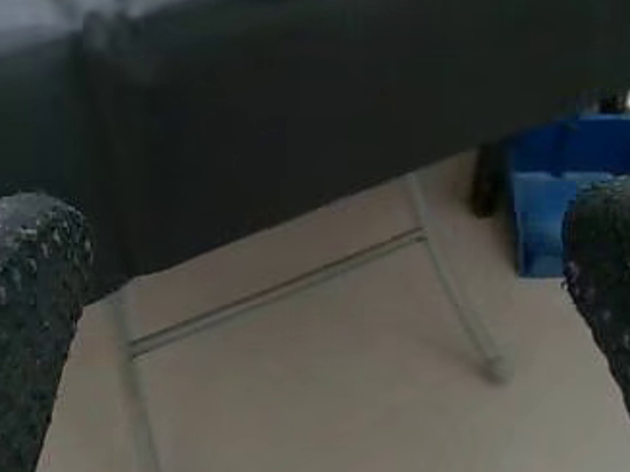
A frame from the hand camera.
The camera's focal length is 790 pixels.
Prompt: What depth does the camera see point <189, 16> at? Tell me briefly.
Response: From where the picture was taken, point <189, 16> is about 30.9 centimeters away.

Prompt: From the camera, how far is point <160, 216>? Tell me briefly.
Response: The camera is separated from point <160, 216> by 34.2 centimeters.

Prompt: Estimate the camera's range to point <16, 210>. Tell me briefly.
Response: Point <16, 210> is at a depth of 8.7 centimeters.

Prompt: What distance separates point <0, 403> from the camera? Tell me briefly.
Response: Looking through the camera, point <0, 403> is about 7.2 centimeters away.

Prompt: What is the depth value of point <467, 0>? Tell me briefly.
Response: In camera coordinates, point <467, 0> has a depth of 35.8 centimeters.

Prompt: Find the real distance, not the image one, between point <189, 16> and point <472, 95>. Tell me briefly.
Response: Between point <189, 16> and point <472, 95>, the distance is 15.7 centimeters.

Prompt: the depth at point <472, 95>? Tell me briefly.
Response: Along the camera's viewing axis, point <472, 95> is 39.2 centimeters out.

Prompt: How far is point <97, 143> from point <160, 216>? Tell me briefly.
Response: Going straight from point <97, 143> to point <160, 216> covers 4.8 centimeters.

